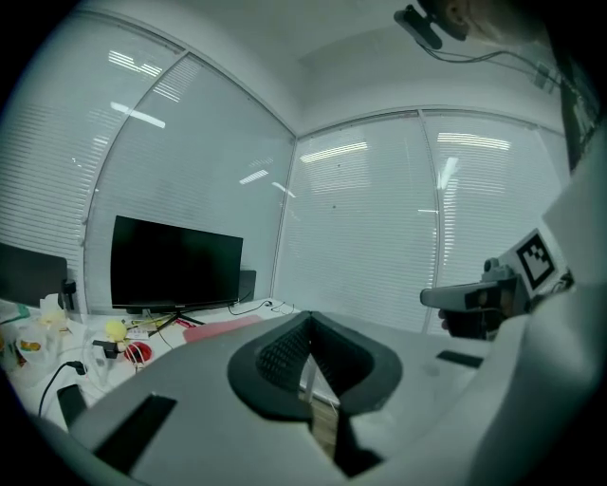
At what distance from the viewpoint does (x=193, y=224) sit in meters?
0.682

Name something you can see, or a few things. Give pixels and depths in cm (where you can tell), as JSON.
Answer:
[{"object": "black monitor", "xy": [176, 265], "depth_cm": 50.1}, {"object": "pink strip", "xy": [224, 327]}]

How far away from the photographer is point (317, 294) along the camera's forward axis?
0.944 meters

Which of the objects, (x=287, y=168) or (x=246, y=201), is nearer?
(x=246, y=201)

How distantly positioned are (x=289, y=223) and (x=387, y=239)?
2.406ft

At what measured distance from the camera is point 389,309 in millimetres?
689

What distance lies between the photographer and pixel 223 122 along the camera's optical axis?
70.5 centimetres

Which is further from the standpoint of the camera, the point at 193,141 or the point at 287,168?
the point at 287,168

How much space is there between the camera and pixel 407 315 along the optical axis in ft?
2.074

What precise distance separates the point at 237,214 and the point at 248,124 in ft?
2.285

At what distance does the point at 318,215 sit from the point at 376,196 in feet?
1.347

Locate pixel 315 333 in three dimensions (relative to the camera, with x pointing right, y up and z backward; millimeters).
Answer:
(8, -67, -94)

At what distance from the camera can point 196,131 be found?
59.5cm

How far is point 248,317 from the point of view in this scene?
758 millimetres

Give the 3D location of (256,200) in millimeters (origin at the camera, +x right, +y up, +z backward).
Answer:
(-349, 306, -998)

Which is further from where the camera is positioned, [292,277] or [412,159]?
[292,277]

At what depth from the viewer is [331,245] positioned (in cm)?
93.3

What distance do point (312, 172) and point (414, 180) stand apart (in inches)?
29.26
